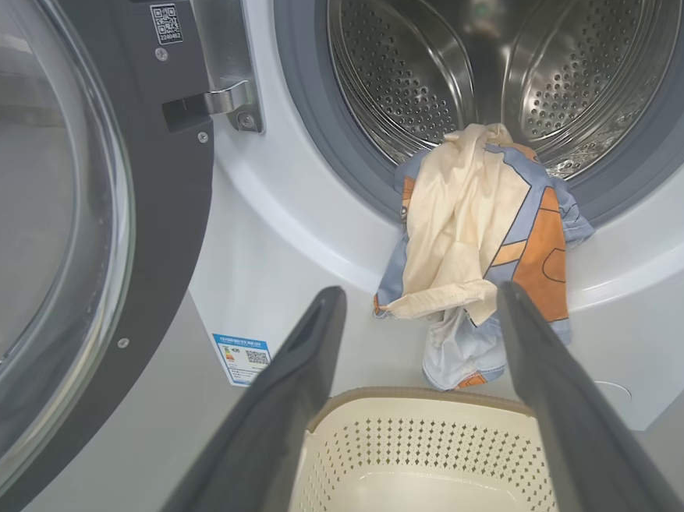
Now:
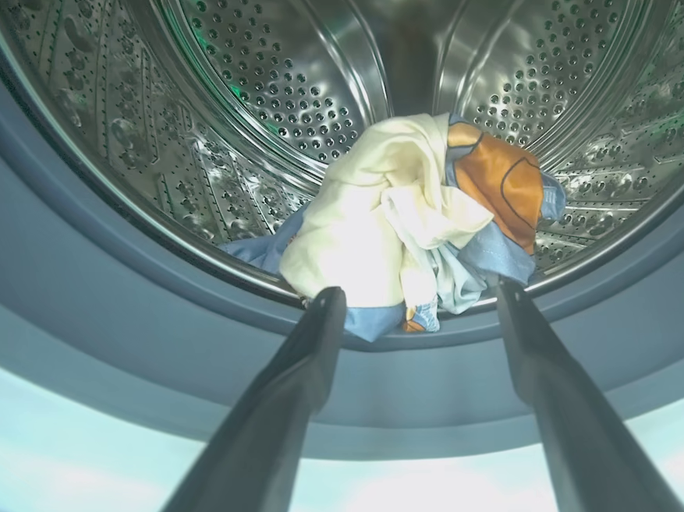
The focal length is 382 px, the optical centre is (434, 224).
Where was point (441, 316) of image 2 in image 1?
hidden
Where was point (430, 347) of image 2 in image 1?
hidden
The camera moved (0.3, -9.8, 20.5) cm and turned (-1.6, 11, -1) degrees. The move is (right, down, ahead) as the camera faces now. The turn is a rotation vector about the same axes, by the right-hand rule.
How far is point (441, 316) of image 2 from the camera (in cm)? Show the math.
In image 1: hidden, so can't triangulate
Depth ≈ 20.5 cm
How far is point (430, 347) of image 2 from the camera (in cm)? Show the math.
In image 1: hidden, so can't triangulate
Depth ≈ 19.4 cm
